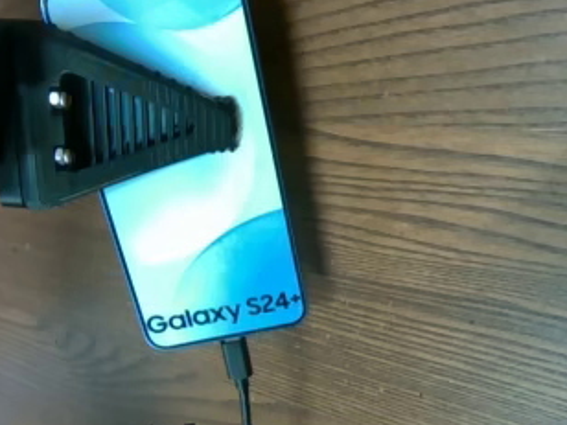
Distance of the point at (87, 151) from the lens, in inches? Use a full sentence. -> The point at (87, 151) appears at a camera distance of 9.4 in.
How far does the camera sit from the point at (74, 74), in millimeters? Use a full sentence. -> The distance between the lens and the point at (74, 74) is 229 mm.
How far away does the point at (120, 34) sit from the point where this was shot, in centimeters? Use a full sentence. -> The point at (120, 34) sits 24.4 cm from the camera.
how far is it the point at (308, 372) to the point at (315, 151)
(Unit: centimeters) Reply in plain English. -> Straight-line distance, the point at (308, 372) to the point at (315, 151): 12.6 cm.
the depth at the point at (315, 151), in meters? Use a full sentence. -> Seen from the camera, the point at (315, 151) lies at a depth of 0.280 m.
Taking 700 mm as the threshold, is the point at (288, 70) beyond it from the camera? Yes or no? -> No
